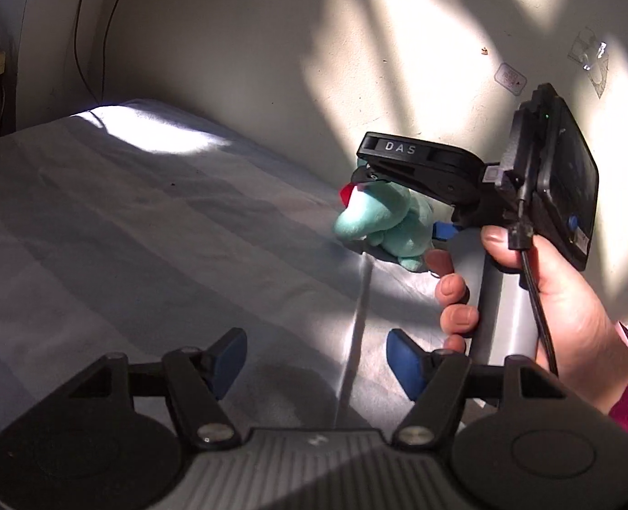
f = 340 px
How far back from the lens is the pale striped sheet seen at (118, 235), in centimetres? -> Close to 20.4 centimetres.
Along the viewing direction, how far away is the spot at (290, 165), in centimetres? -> Approximately 39.4 centimetres.
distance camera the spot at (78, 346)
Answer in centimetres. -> About 13.7 centimetres from the camera.
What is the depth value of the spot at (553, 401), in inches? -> Roughly 2.4 inches from the viewpoint.
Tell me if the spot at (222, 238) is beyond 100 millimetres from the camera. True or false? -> True.
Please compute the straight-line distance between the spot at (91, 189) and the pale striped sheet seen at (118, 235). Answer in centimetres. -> Looks like 6.2 centimetres.
